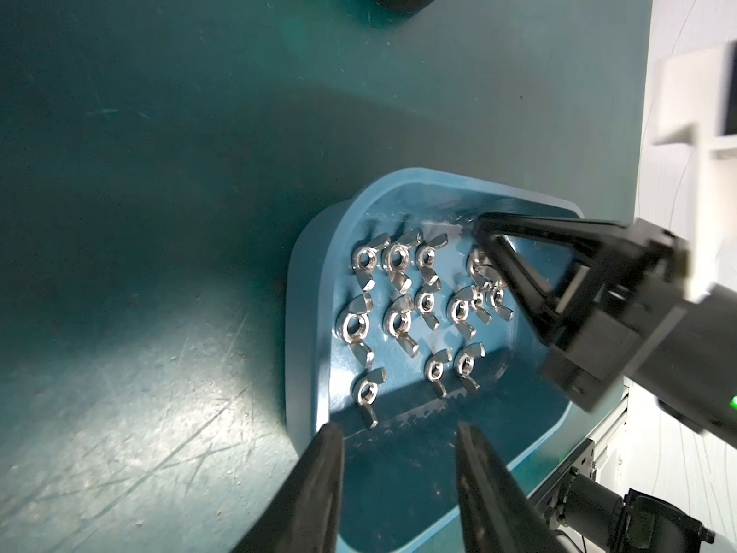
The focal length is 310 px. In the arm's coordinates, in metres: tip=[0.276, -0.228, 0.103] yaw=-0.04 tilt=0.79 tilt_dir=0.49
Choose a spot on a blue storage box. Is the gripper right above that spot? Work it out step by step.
Blue storage box: at (401, 494)
Going straight down, the gripper lands at: (296, 362)
Offset right in the image ≈ 0.043 m
Offset up in the image ≈ -0.071 m
Image right, in the arm's axes = (cos(yaw), sin(yaw)) = (cos(-0.04), sin(-0.04)) = (0.999, -0.040)
Image up, in the arm's axes = (-sin(yaw), cos(yaw)) = (0.040, 0.999)
Move = offset right × image right + offset up × image up = 0.043 × (0.999, -0.040) + (-0.071) × (0.040, 0.999) = (0.040, -0.073) m
New position = tip + move = (0.276, -0.228) + (0.040, -0.073) = (0.316, -0.301) m
Length of the move = √(0.040² + (-0.073)²) = 0.083 m
Lined up (within 0.02 m)? 0.083 ≥ 0.02, so no
